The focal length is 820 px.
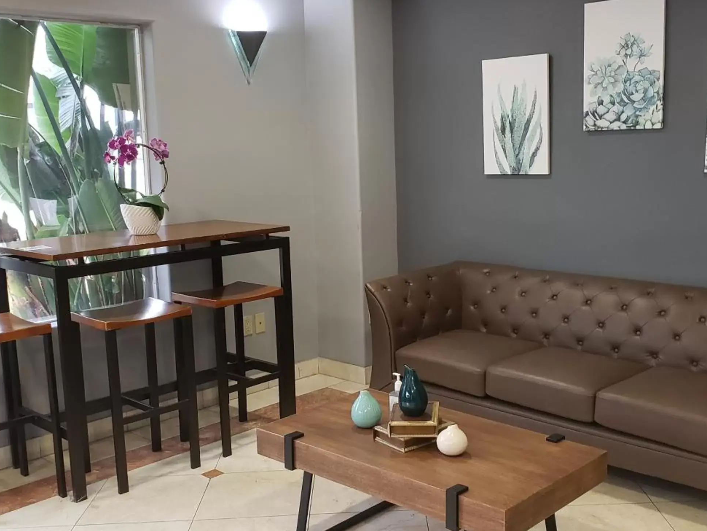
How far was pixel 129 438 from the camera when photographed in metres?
4.18

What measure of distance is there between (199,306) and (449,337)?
4.28ft

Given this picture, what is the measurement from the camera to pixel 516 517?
7.41ft

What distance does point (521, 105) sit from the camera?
423cm

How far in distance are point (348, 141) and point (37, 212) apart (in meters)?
1.70

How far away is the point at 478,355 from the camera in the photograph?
3.82 metres

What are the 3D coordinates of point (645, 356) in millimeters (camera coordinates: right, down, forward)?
(1327, 414, 3637)

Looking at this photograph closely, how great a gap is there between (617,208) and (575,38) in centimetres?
86

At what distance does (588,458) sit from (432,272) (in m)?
1.87

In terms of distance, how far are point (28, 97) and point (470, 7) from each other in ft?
7.53

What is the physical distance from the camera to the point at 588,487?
101 inches

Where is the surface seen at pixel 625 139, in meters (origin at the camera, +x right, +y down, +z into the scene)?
(1.30, -0.60, 3.83)

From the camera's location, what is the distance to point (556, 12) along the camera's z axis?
4.04m

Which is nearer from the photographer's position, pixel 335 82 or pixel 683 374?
pixel 683 374

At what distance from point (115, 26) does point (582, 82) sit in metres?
2.35

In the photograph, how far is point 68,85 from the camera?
4087mm

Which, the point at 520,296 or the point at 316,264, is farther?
the point at 316,264

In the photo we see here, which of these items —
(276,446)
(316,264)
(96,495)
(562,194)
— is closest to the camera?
(276,446)

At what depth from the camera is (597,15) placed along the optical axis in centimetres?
386

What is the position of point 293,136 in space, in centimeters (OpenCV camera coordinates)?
(-35, -76, 486)

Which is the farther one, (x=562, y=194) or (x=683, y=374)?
(x=562, y=194)

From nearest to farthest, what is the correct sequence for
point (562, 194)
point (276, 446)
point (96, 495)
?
point (276, 446) → point (96, 495) → point (562, 194)

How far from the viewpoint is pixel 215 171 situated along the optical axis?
4520 millimetres
